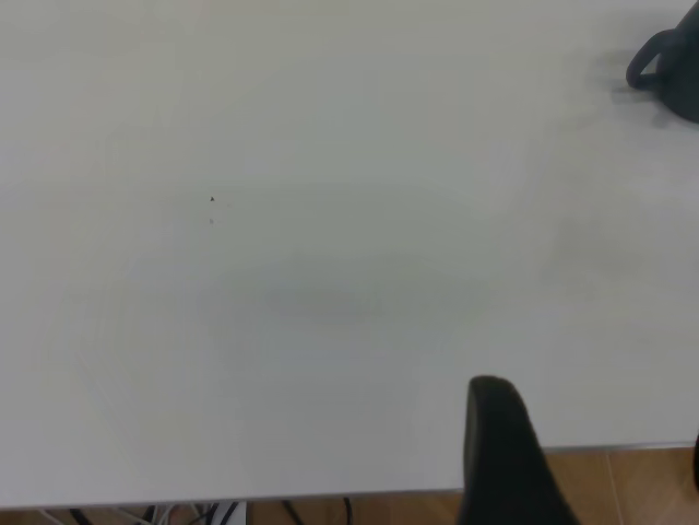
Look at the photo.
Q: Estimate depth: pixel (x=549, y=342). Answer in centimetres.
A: It's 49 cm away.
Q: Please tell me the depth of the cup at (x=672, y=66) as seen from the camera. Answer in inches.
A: Estimated at 21 in.
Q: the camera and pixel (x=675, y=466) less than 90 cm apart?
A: nope
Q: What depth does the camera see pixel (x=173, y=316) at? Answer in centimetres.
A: The depth is 50 cm.
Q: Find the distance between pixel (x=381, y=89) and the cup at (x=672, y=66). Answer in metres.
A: My estimate is 0.24 m.
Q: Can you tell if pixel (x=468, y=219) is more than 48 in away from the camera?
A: nope
